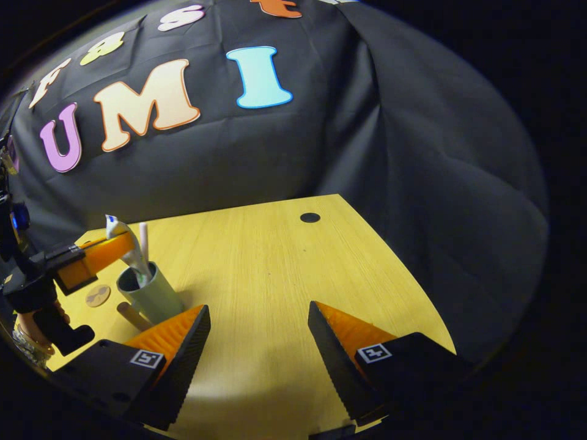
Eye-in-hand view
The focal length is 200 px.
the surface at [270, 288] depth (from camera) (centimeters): 32.1
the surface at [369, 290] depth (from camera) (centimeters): 30.1
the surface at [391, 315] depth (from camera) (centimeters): 24.8
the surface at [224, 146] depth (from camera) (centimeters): 51.6
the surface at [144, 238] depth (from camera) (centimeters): 23.0
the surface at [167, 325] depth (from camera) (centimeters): 9.0
